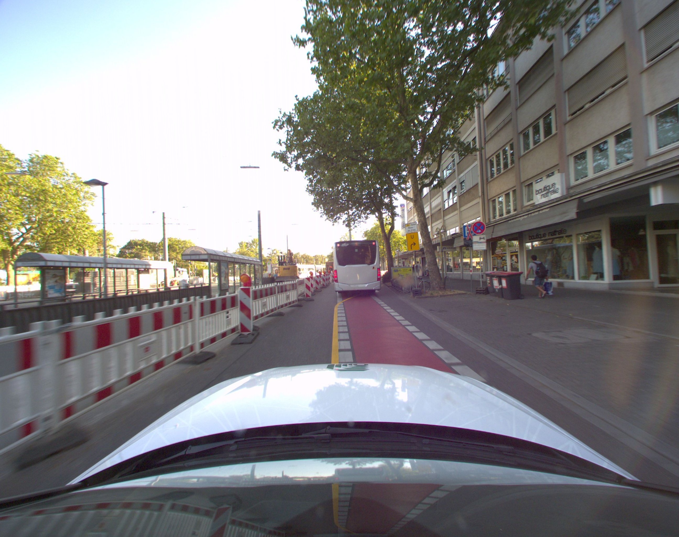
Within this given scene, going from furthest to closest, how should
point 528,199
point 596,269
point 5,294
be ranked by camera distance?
point 5,294 > point 528,199 > point 596,269

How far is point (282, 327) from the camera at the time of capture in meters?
6.85

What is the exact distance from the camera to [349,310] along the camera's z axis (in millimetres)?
9352

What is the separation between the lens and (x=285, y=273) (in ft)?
104

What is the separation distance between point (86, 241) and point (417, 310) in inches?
1837

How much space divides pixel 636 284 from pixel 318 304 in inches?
490

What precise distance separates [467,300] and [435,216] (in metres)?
19.8

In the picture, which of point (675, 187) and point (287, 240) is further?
point (287, 240)

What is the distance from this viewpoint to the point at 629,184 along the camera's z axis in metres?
6.96

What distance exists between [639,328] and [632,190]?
18.3ft

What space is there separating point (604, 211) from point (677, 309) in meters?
5.01

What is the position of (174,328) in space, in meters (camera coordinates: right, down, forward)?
(-2.65, 0.95, 3.97)

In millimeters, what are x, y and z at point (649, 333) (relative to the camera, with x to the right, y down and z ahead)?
(5848, 1248, 4865)

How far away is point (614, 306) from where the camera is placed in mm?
7151

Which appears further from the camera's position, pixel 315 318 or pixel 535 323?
pixel 315 318

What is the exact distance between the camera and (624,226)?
13008mm

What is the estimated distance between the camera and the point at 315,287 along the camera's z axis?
18343mm

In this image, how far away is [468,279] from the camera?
66.8 feet

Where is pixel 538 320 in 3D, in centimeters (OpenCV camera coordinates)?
(500, 136, 653)

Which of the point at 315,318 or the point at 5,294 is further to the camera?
the point at 5,294

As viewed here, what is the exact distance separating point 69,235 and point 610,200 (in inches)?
1974

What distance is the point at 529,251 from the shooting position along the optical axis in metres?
14.3

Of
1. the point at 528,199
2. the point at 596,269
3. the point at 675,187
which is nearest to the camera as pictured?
the point at 675,187
